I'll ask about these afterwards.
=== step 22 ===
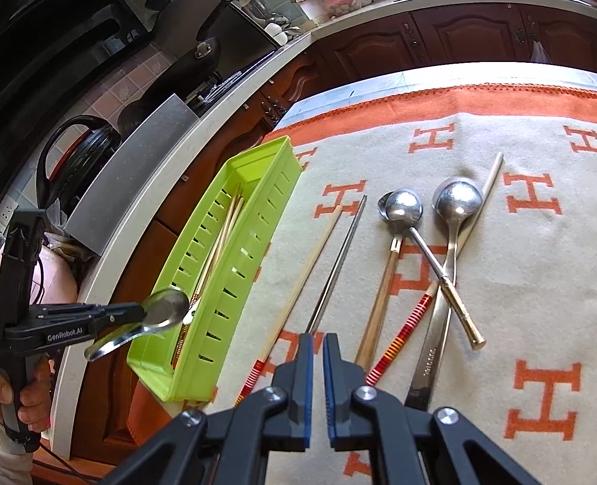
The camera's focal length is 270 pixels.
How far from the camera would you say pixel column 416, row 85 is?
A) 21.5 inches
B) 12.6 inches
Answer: B
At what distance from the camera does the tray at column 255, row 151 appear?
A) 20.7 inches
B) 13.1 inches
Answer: B
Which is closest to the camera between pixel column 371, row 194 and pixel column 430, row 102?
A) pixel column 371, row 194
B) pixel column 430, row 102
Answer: A
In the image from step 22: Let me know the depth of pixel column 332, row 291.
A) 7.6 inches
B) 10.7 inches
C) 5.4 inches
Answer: A
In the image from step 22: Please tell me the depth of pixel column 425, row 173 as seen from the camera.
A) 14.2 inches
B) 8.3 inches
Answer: B
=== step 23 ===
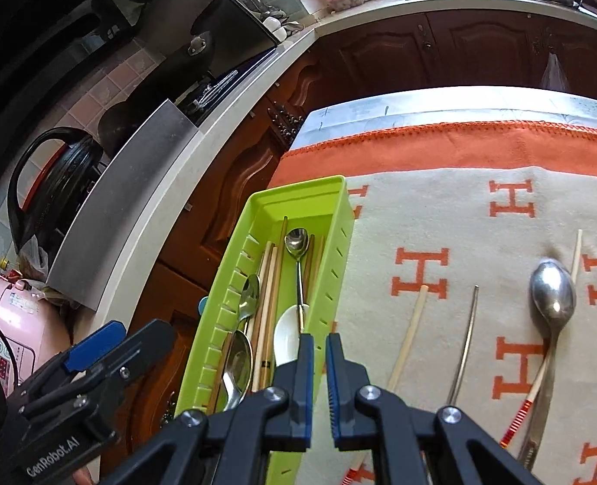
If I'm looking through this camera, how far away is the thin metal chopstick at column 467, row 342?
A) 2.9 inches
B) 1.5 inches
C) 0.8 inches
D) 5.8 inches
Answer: D
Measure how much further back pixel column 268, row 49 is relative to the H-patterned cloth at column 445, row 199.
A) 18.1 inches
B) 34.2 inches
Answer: A
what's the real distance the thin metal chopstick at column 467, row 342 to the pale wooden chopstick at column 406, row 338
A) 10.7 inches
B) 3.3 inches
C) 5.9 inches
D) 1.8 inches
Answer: D
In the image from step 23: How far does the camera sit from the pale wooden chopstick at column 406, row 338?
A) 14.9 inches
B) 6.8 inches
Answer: B
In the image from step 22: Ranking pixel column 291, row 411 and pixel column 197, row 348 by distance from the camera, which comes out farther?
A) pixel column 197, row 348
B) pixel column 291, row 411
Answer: A
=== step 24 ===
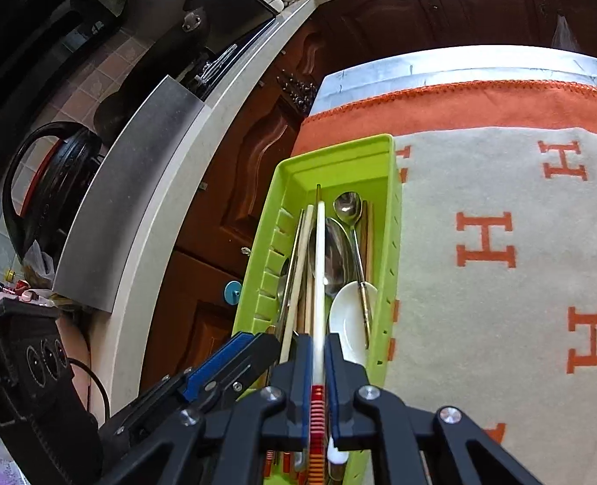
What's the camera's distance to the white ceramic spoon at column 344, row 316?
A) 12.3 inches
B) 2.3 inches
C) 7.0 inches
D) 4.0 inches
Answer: C
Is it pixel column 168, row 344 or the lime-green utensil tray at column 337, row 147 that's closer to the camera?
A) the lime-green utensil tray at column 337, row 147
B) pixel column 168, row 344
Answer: A
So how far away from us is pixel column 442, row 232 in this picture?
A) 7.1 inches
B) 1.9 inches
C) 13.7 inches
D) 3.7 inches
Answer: A
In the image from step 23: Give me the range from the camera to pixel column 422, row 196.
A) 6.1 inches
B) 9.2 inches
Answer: B
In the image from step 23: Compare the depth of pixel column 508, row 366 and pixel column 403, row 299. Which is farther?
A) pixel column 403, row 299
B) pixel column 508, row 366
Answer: A
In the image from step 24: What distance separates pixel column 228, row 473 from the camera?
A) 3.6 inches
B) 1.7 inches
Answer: B
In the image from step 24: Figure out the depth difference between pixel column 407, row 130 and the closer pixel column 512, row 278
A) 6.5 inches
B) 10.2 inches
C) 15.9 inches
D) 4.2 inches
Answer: D
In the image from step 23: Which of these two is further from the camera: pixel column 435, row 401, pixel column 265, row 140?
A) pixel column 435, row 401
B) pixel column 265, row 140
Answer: B
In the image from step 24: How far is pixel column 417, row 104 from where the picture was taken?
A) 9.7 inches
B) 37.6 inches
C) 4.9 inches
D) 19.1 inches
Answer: A
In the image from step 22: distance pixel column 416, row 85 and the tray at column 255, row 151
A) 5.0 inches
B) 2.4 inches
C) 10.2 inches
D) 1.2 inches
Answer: C
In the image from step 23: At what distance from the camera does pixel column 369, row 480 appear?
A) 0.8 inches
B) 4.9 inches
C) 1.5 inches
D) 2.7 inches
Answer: B
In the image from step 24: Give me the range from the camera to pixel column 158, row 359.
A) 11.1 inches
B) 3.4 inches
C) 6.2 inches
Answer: A
